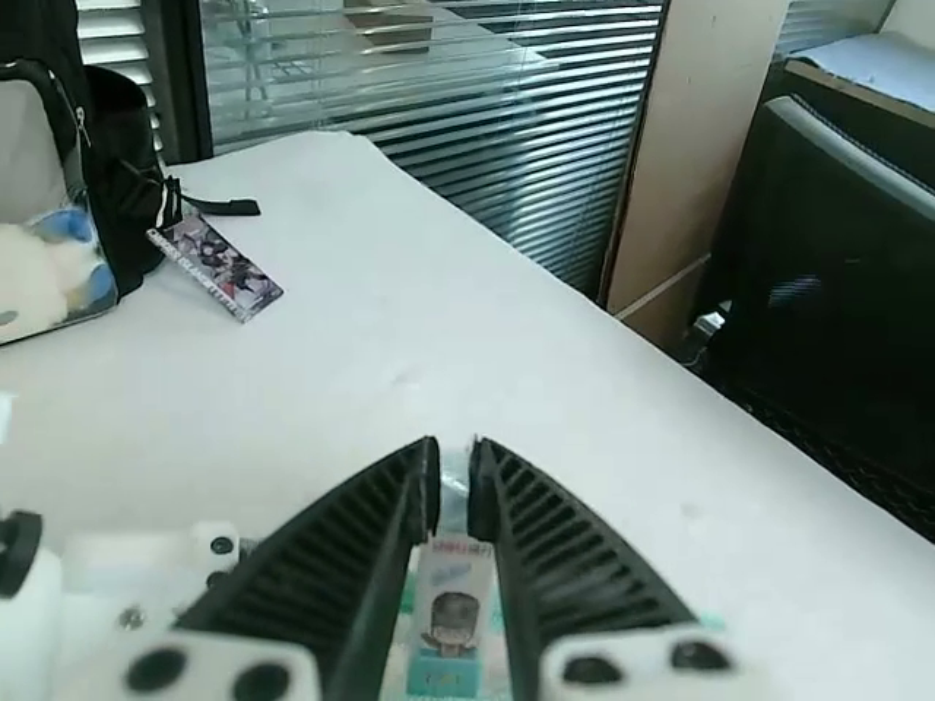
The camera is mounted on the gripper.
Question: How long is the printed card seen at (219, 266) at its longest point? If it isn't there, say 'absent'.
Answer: Approximately 0.094 metres.

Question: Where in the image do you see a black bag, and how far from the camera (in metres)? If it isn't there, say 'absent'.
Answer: (110, 161), 0.453 metres

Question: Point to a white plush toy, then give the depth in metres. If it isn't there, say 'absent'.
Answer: (37, 285), 0.429 metres

